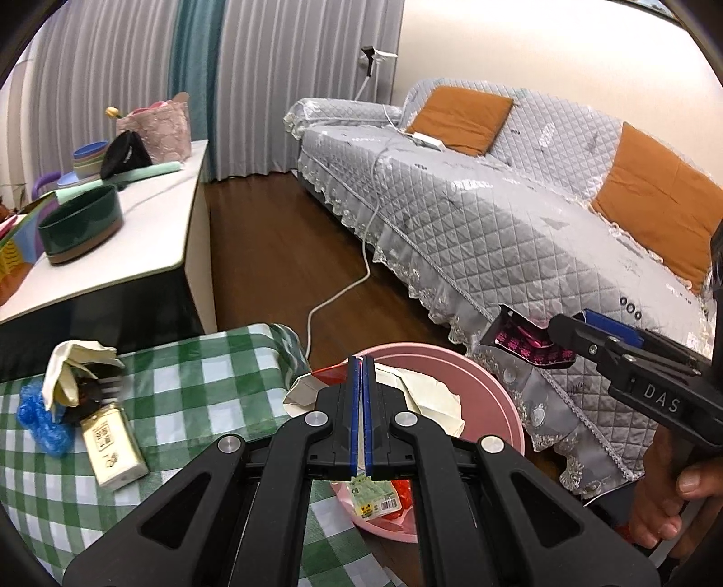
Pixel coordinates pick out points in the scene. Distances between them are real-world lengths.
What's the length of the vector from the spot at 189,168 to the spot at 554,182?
Approx. 123.8 centimetres
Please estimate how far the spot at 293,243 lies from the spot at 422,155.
Approx. 62.0 centimetres
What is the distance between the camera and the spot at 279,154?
Approx. 185.3 centimetres
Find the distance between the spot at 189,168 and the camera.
Approx. 52.6 centimetres
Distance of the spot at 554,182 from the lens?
Approx. 85.1 centimetres
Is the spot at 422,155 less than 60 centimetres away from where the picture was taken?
No
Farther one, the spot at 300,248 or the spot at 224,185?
The spot at 224,185
